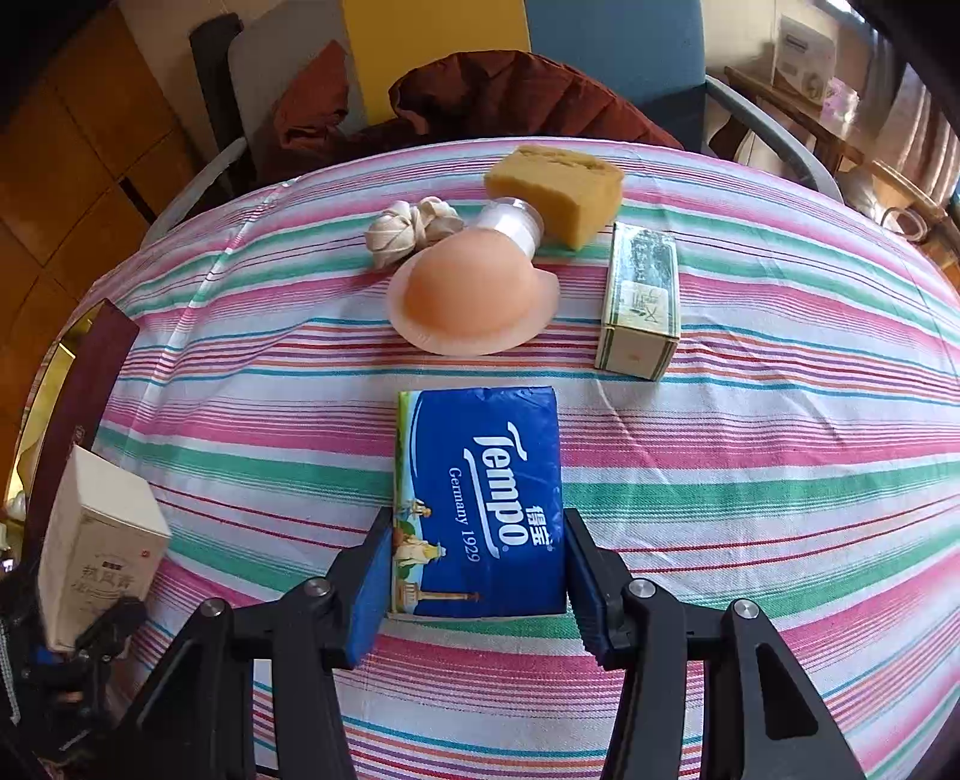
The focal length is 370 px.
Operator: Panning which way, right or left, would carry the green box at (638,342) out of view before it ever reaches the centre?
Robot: left
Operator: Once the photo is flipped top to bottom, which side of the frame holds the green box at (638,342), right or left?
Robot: right
